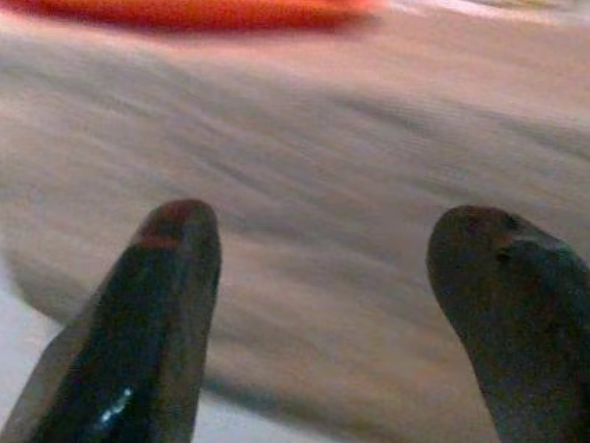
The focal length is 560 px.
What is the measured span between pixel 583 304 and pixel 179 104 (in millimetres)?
171

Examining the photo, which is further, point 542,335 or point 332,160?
point 332,160

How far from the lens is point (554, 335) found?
6.7cm

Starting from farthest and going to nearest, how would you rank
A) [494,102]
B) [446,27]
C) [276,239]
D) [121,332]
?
[446,27], [276,239], [494,102], [121,332]

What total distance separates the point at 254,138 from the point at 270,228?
3.8 cm

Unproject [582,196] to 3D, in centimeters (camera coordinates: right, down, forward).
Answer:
(9.5, -0.8, 18.5)

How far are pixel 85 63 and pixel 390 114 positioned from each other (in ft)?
0.390

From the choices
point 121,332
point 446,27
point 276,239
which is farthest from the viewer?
point 446,27

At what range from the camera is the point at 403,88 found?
0.190 metres

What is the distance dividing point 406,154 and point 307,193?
4.0 centimetres

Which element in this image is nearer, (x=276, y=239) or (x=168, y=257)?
(x=168, y=257)

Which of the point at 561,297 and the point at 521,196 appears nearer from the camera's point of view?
the point at 561,297

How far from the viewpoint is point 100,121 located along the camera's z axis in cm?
22.0

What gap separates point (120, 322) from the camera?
64 millimetres

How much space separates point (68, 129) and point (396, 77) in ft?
0.436

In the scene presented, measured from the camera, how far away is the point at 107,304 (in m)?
0.067

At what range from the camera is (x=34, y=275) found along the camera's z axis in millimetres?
270

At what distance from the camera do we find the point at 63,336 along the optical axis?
0.065 meters

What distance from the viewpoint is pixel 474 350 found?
0.093 meters

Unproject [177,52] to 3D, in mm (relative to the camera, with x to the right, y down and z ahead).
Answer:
(-44, -63, 204)

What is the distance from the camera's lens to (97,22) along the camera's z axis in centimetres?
22.1

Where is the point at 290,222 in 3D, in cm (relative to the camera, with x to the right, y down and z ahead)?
(-0.2, 0.0, 22.0)

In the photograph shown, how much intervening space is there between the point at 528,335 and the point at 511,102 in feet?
0.426
